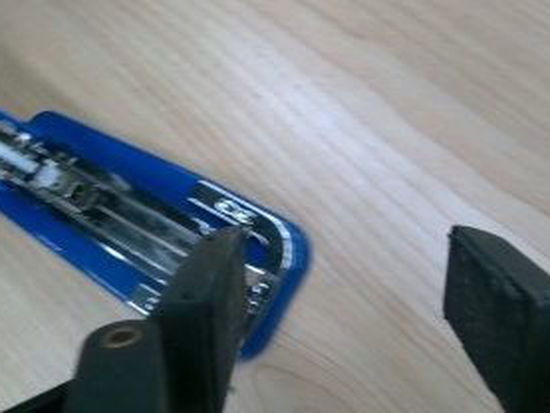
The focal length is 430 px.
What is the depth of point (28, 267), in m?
0.18
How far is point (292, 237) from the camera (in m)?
0.16
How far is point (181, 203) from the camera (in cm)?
17.0
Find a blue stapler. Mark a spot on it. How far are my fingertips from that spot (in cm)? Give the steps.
Where the fingertips would meet: at (347, 263), depth ~ 11.2 cm
Blue stapler: at (114, 205), depth ~ 17.1 cm
Ahead = object depth - fingertip depth = 17.1 - 11.2 = 5.9 cm
Right of the fingertips ~ -8.8 cm
Down from the fingertips ~ -1.9 cm
Distance = sqrt(ahead**2 + right**2 + down**2) = sqrt(5.9**2 + (-8.8)**2 + (-1.9)**2) = 10.8 cm
